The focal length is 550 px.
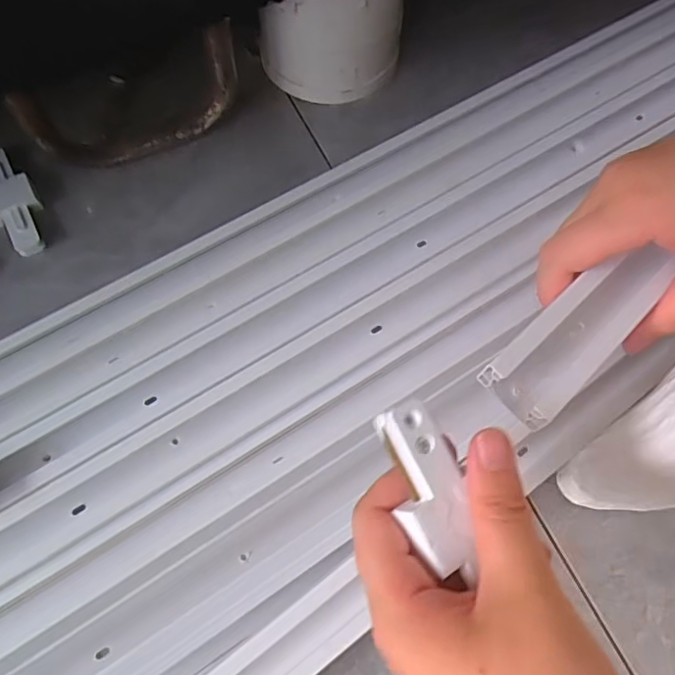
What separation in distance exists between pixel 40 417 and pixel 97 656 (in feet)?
0.44

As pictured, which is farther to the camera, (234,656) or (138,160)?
(138,160)

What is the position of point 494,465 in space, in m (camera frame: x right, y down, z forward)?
(0.055, 0.045, 0.194)

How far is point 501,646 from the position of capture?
0.16 metres

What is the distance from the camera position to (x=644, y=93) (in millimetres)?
400

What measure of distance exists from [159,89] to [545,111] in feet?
1.00

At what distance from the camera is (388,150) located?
1.288 ft

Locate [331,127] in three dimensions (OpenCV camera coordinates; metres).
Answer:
(-0.005, -0.169, 0.444)

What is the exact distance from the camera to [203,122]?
42.1 centimetres

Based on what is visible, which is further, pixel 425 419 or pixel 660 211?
pixel 660 211

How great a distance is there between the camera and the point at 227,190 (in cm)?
42.1

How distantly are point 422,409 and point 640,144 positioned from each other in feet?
1.00

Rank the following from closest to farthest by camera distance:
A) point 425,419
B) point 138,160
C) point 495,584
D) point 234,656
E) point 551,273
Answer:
1. point 495,584
2. point 425,419
3. point 551,273
4. point 234,656
5. point 138,160

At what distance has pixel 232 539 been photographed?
32.9 cm

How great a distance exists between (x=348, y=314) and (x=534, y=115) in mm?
207

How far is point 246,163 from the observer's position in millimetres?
432

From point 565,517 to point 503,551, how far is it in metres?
0.18

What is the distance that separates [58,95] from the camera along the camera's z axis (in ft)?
1.50

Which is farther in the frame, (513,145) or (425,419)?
(513,145)

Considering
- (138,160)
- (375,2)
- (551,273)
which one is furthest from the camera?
(138,160)

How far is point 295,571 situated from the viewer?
0.31 m

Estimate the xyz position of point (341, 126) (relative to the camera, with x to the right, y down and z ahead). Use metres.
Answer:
(0.004, -0.170, 0.443)

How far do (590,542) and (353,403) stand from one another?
0.539ft
